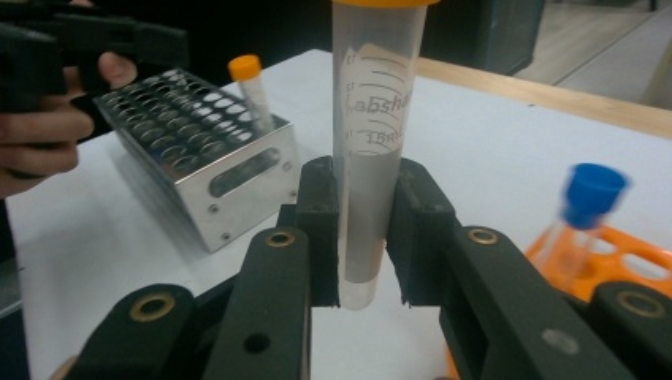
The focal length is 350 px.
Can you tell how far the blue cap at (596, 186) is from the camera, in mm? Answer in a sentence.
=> From the lens, the blue cap at (596, 186) is about 109 mm away.
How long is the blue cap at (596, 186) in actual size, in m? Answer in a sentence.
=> The length of the blue cap at (596, 186) is about 0.022 m.
